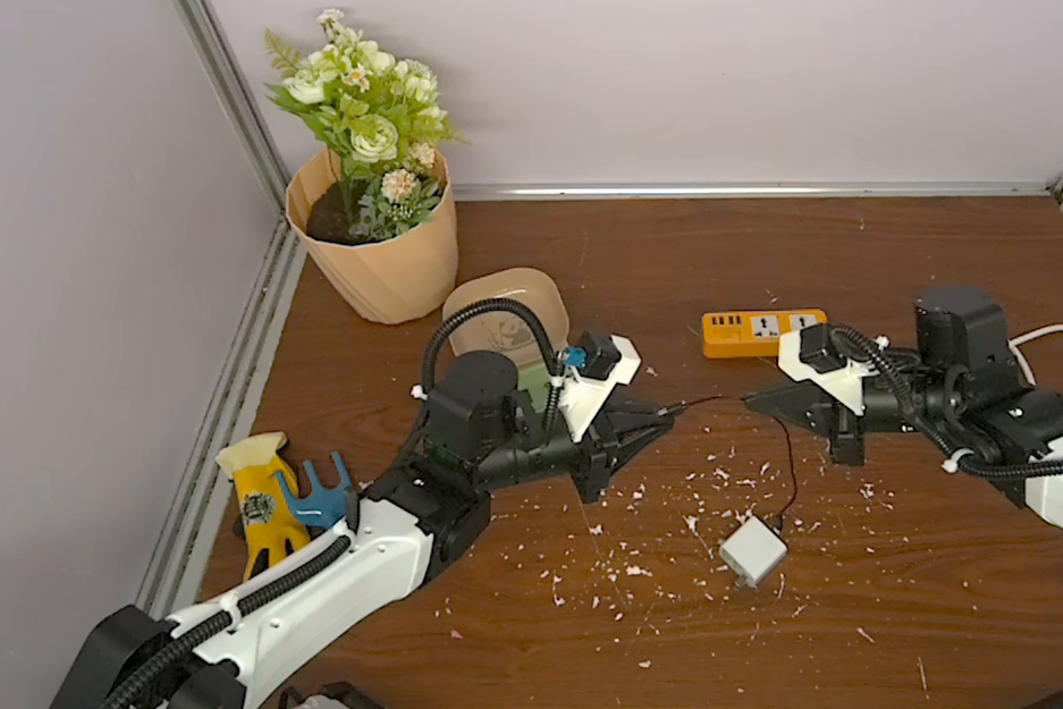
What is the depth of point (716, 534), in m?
0.902
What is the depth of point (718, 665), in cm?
82.1
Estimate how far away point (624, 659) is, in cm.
82.3
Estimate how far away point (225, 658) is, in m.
0.447
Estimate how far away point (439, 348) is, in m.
0.607
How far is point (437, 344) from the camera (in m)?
0.604
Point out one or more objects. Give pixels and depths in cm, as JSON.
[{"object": "white USB charger adapter", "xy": [753, 551], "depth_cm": 86.6}, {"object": "peach flower pot", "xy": [410, 278], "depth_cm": 98.8}, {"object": "artificial green white flowers", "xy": [382, 121], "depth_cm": 92.7}]
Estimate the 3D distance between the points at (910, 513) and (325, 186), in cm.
81.2
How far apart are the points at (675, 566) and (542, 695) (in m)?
0.184
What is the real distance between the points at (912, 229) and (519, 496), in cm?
68.0
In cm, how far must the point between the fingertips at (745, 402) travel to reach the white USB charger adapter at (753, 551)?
21.1
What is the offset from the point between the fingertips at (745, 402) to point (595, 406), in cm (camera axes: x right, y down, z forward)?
-13.5, -0.7, -6.4
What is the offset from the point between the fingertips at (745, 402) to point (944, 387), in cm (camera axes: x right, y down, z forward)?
13.6, -3.1, -12.0
